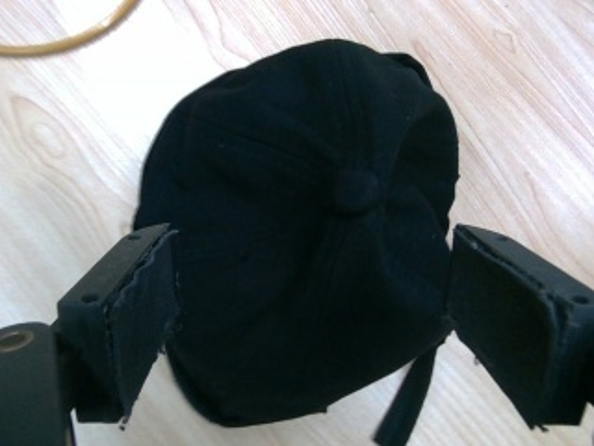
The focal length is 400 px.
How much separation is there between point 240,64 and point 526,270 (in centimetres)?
22.1

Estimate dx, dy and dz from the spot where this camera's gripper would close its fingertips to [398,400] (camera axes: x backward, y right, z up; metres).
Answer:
(-0.126, 0.056, -0.097)

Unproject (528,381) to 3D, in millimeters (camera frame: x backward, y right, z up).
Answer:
(-74, 41, -28)

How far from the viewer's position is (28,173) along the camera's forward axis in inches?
8.65

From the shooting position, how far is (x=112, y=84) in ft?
0.772

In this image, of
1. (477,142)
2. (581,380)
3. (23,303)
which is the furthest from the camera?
(477,142)

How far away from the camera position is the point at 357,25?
27.0cm

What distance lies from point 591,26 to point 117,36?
0.332m

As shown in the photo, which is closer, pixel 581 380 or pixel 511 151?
pixel 581 380

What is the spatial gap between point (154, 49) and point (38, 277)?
0.150 meters

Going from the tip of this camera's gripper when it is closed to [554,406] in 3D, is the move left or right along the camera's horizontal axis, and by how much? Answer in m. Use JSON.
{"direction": "right", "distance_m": 0.040}

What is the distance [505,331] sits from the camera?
8.0 centimetres

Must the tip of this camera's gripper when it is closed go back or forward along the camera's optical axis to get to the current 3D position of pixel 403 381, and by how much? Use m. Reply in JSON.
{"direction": "forward", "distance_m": 0.128}

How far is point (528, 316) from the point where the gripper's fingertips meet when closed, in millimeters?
56

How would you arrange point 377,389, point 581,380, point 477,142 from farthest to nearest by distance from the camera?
point 477,142, point 377,389, point 581,380

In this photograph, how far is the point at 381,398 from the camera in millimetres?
237

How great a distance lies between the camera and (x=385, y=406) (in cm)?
23.7

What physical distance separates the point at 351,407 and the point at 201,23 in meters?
0.250

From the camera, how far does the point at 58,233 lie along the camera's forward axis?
21.9cm

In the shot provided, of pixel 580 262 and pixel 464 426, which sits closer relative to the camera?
pixel 464 426

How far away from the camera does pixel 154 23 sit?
24.5 centimetres

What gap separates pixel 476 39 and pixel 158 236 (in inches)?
11.11

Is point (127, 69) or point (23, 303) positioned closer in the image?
point (23, 303)

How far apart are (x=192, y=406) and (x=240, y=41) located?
0.718 ft

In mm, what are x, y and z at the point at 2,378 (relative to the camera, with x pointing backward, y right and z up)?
(-54, -41, -22)

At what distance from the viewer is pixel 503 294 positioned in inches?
3.14

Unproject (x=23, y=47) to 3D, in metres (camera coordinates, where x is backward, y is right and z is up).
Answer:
(-0.227, -0.160, 0.103)
